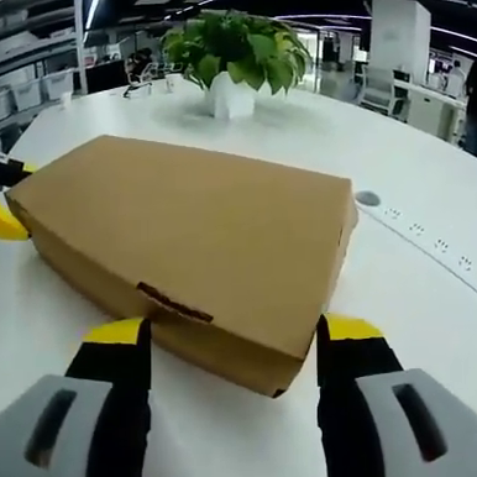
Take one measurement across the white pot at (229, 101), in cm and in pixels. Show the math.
Physical span ≈ 12.7 cm
Edges: (206, 95), (255, 95)
Span in the image = 255 - 206 = 49 px
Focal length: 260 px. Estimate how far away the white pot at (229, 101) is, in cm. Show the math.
Distance from the camera = focal length · physical span / span in the image = 260 · 12.7 / 49 = 67.4 cm
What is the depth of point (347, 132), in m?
0.583
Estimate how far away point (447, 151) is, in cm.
52.9
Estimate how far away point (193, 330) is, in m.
0.110
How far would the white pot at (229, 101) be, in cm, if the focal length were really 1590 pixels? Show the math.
Distance from the camera = focal length · physical span / span in the image = 1590 · 12.7 / 49 = 412.1 cm
